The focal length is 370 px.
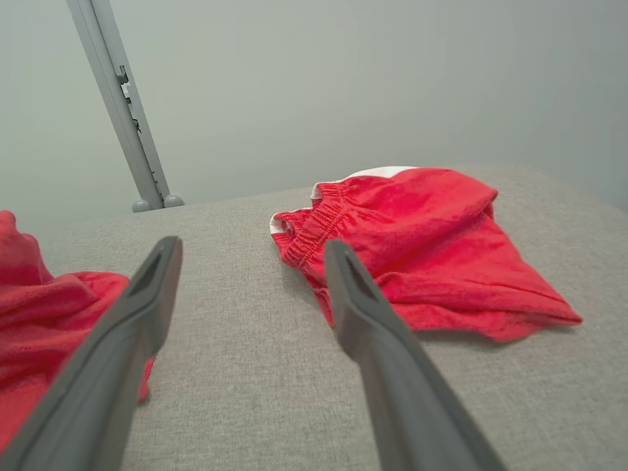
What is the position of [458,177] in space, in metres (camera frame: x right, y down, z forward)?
(0.117, -0.048, 0.319)

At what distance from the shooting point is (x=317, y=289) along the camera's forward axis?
0.250 m

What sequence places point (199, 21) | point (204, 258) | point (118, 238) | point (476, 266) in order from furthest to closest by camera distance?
point (199, 21) > point (118, 238) > point (204, 258) > point (476, 266)

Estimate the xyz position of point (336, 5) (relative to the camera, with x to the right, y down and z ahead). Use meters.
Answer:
(0.035, -0.367, 0.580)

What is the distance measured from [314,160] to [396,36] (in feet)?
0.822

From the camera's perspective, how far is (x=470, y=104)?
0.696 meters

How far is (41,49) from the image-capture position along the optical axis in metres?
0.544

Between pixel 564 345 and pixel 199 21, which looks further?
pixel 199 21

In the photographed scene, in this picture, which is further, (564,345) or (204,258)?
(204,258)

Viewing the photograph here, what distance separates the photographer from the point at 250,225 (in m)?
0.361

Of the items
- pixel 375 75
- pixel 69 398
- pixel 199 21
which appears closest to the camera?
pixel 69 398

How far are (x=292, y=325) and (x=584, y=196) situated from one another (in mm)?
324

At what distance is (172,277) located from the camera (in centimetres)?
9.1

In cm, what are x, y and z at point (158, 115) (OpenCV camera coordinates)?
(-28.7, -22.4, 63.6)

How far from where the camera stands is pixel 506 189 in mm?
398

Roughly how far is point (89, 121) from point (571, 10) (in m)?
0.846

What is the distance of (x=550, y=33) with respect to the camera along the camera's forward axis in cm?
64.4

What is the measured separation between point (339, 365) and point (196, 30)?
581mm

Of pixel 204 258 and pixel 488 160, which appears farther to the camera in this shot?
pixel 488 160

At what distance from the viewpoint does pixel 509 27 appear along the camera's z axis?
0.632m

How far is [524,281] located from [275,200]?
262 mm

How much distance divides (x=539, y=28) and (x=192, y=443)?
77.2 centimetres

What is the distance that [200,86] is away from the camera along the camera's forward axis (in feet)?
2.028
